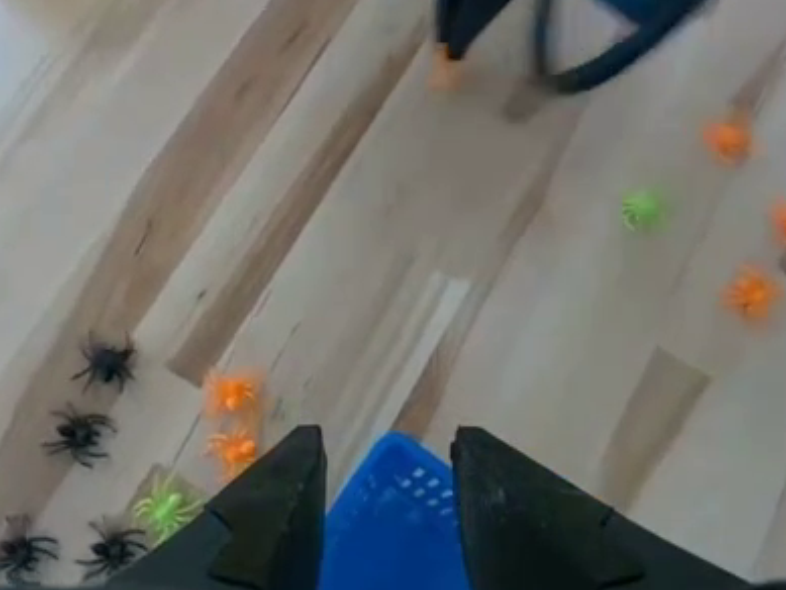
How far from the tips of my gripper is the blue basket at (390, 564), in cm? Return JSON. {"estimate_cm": 20.3}
